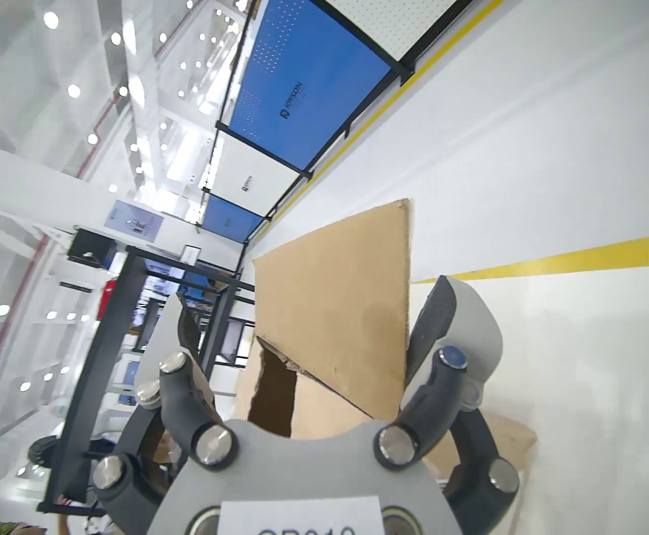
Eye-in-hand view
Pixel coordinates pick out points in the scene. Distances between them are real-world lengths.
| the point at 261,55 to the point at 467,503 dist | 235.5 cm |
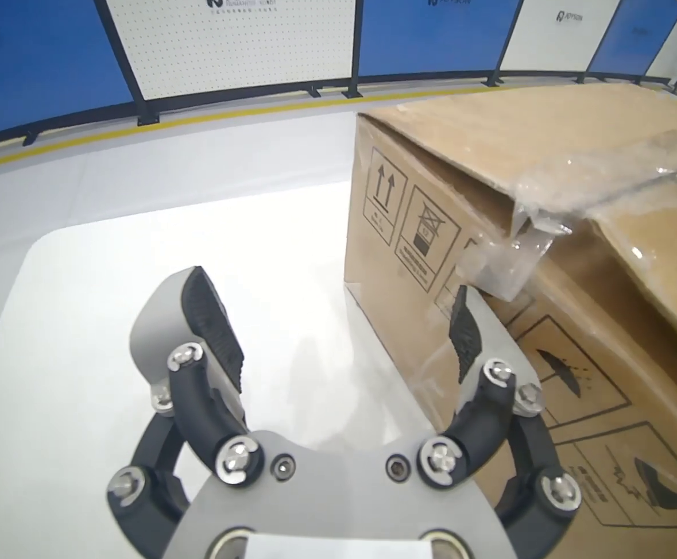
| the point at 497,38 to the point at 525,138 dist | 317.1 cm |
